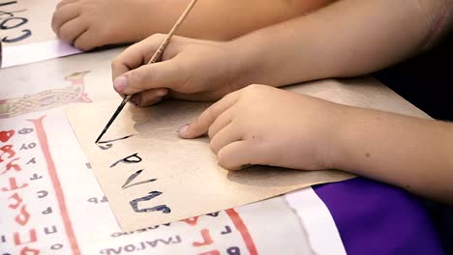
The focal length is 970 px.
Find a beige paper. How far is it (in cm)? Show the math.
Position in the image: (171, 166)
Opposite edges: (78, 139), (351, 176)
Apparent size = sqrt((351 - 78)^2 + (176 - 139)^2) = 275 px
Real size ≈ 23.0 cm
Depth = focal length * real size / apparent size = 970 * 23.0 / 275 = 81.1 cm
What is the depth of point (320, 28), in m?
0.958
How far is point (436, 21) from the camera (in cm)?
95.8
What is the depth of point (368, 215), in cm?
77.3
